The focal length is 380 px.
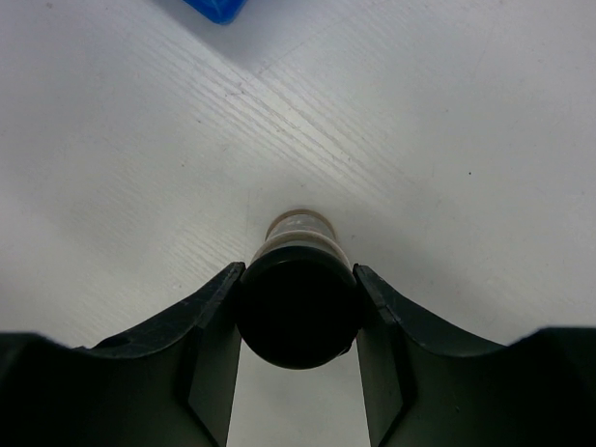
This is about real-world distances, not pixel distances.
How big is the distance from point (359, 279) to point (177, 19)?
0.575 ft

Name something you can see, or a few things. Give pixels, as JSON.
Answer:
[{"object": "small black-capped glass bottle", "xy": [297, 312]}]

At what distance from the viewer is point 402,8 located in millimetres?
205

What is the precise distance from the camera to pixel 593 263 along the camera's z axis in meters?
0.222

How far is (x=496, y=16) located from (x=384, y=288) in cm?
18.2

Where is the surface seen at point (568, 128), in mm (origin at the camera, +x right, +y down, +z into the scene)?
(154, -54, 213)

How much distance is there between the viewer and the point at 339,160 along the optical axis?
0.703ft

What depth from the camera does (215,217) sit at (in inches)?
8.58

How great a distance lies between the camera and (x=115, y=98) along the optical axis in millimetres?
210

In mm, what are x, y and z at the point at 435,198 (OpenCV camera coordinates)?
(78, -14, 217)

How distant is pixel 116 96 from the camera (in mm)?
210

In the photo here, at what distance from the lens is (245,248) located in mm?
220

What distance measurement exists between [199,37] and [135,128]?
0.062 m

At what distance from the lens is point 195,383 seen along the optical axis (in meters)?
0.079

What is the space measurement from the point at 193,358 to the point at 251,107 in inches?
6.36

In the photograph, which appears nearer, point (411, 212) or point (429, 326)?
point (429, 326)

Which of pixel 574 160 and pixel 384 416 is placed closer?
pixel 384 416

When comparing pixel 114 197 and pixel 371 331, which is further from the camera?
pixel 114 197
